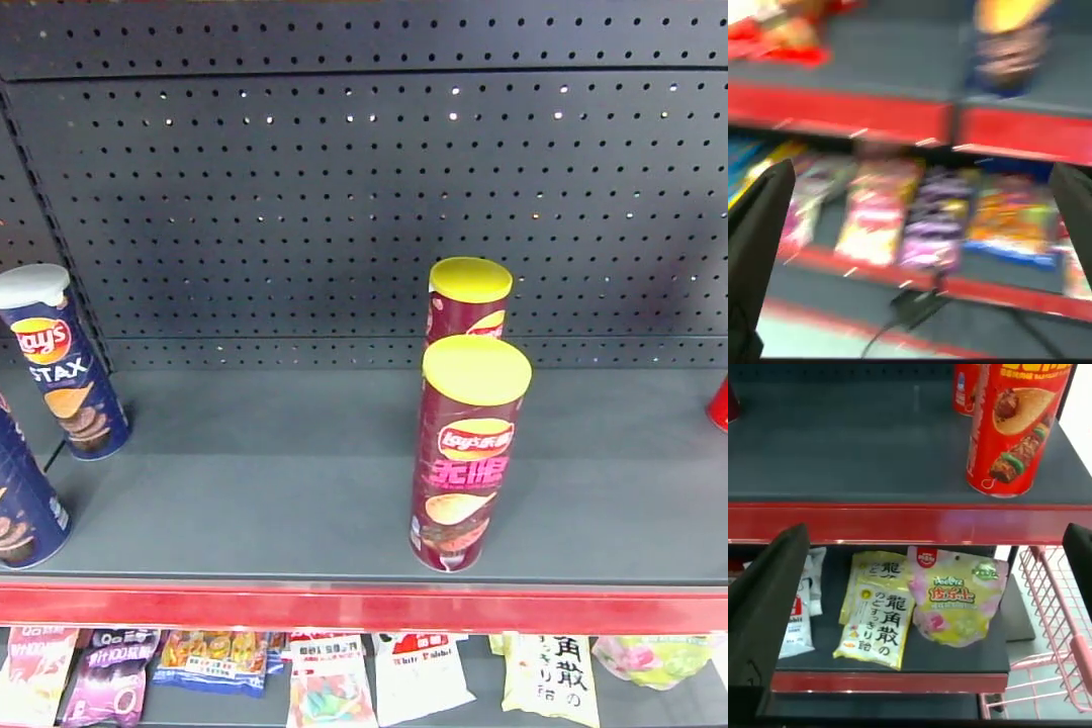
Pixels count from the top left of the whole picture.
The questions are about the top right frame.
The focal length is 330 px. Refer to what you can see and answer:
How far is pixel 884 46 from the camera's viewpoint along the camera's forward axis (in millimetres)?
377

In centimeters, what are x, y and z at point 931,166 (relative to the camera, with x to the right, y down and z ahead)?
(4.9, -3.5, 76.3)

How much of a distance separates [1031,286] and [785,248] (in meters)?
0.502

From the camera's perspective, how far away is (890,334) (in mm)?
930

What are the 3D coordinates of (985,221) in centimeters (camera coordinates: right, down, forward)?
(14.8, 7.7, 66.0)

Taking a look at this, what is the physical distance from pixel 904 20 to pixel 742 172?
0.592 metres

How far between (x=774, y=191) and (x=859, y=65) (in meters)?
0.280

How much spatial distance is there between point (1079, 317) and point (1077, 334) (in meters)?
0.382

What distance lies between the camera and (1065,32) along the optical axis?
381mm

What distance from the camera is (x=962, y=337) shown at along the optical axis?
0.934m

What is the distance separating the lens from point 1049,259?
61.9 centimetres

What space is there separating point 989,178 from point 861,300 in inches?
21.15

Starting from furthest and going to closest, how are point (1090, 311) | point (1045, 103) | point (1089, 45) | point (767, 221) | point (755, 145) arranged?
point (755, 145), point (1090, 311), point (1089, 45), point (1045, 103), point (767, 221)

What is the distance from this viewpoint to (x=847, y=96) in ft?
1.088

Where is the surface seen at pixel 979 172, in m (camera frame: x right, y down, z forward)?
(0.151, -0.020, 0.734)

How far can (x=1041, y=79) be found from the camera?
0.326 m

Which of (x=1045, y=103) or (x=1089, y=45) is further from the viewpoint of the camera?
(x=1089, y=45)

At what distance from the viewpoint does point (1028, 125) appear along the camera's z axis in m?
0.303

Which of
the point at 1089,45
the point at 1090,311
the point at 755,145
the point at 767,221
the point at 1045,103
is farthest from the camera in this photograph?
the point at 755,145

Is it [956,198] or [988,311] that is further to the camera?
[988,311]

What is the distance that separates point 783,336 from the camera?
1.015m

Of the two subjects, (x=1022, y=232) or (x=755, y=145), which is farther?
(x=755, y=145)

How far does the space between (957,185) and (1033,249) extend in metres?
0.199
